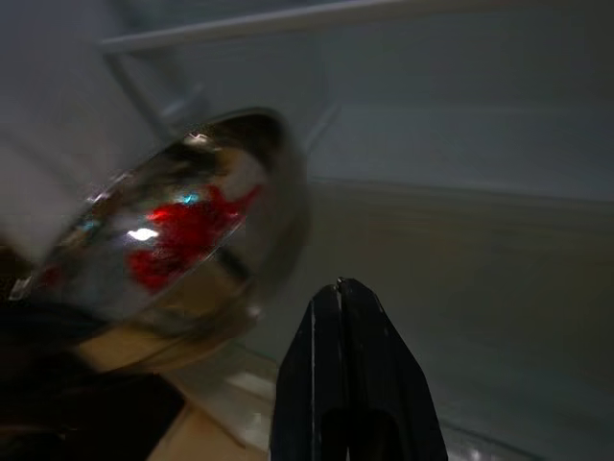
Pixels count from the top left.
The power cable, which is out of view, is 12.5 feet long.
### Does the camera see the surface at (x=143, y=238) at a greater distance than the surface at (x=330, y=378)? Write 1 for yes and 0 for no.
1

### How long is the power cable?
The power cable is 12.5 feet long.

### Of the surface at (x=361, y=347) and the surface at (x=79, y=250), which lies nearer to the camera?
That would be the surface at (x=361, y=347).

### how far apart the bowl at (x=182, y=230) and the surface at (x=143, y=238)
Roughly 0.03 m in a straight line.

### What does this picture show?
A shiny metal bowl with something red in it is tilted in a dim, pale space that looks like the inside of a fridge or cabinet, with a dark gripper tip in front.

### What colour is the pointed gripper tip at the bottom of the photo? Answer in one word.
Black

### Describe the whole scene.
The photo is dark and blurry, and shows a pale space with a shelf edge running across the top. On the left is a shiny, tilted metal bowl with something red in it, and dark shapes and a tan surface lie below it. A black, pointed gripper tip rises from the bottom edge, and the right side is mostly empty.

